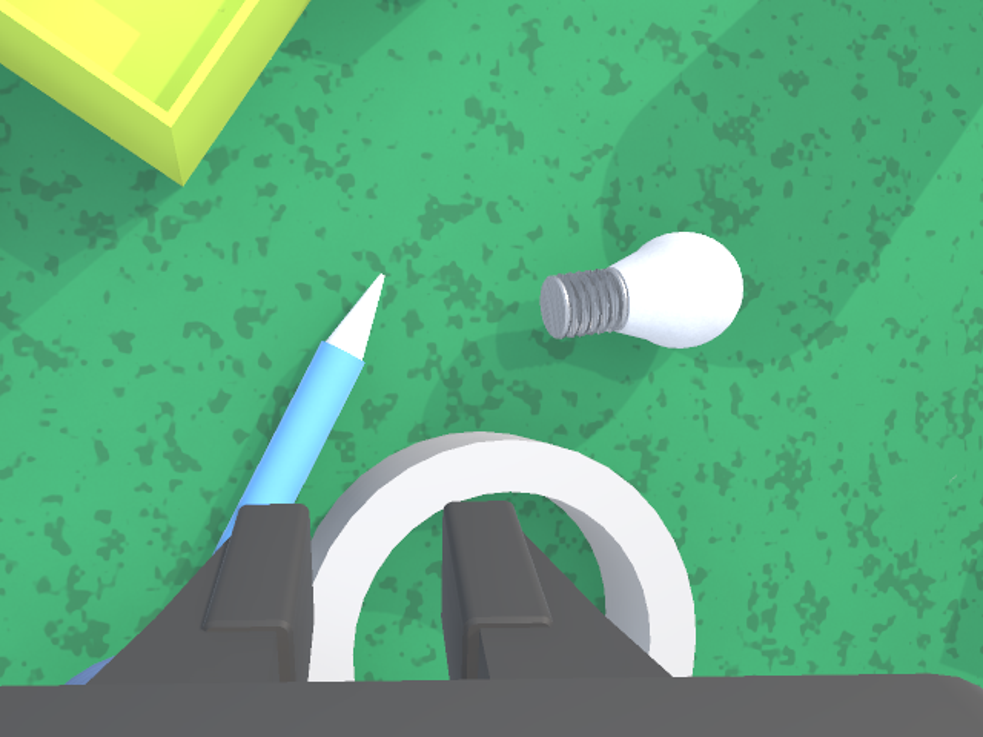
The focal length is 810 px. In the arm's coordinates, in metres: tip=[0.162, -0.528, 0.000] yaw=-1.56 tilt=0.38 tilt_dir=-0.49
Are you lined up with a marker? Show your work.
Marker: at (312, 410)
Going straight down, the gripper lands at: (306, 473)
Gap right in the image ≈ 0.000 m
Gap up in the image ≈ 0.017 m
Image right, in the arm's axes = (cos(yaw), sin(yaw)) = (cos(-1.56), sin(-1.56)) = (0.011, -1.000)
Image up, in the arm's axes = (-sin(yaw), cos(yaw)) = (1.000, 0.011)
Move = gap right × image right + gap up × image up = 0.000 × (0.011, -1.000) + 0.017 × (1.000, 0.011) = (0.017, 0.000) m
Goal = tip + move = (0.162, -0.528) + (0.017, 0.000) = (0.179, -0.528) m
Length of the move = √(0.017² + 0.000²) = 0.017 m
Lined up (within 0.02 m)? 0.017 < 0.02, so yes
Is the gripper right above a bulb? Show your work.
Bulb: at (650, 294)
Going straight down, the gripper lands at: (306, 473)
Gap right in the image ≈ 0.083 m
Gap up in the image ≈ 0.045 m
Image right, in the arm's axes = (cos(yaw), sin(yaw)) = (cos(-1.56), sin(-1.56)) = (0.011, -1.000)
Image up, in the arm's axes = (-sin(yaw), cos(yaw)) = (1.000, 0.011)
Move = gap right × image right + gap up × image up = 0.083 × (0.011, -1.000) + 0.045 × (1.000, 0.011) = (0.046, -0.083) m
Goal = tip + move = (0.162, -0.528) + (0.046, -0.083) = (0.208, -0.611) m
Length of the move = √(0.046² + (-0.083)²) = 0.095 m
Lined up (within 0.02 m)? 0.095 ≥ 0.02, so no
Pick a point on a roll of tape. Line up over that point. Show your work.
Roll of tape: at (486, 467)
Going straight down, the gripper lands at: (306, 473)
Gap right in the image ≈ 0.041 m
Gap up in the image ≈ 0.003 m
Image right, in the arm's axes = (cos(yaw), sin(yaw)) = (cos(-1.56), sin(-1.56)) = (0.011, -1.000)
Image up, in the arm's axes = (-sin(yaw), cos(yaw)) = (1.000, 0.011)
Move = gap right × image right + gap up × image up = 0.041 × (0.011, -1.000) + 0.003 × (1.000, 0.011) = (0.003, -0.041) m
Goal = tip + move = (0.162, -0.528) + (0.003, -0.041) = (0.165, -0.569) m
Length of the move = √(0.003² + (-0.041)²) = 0.041 m
Already lined up (within 0.02 m)? 0.041 ≥ 0.02, so no
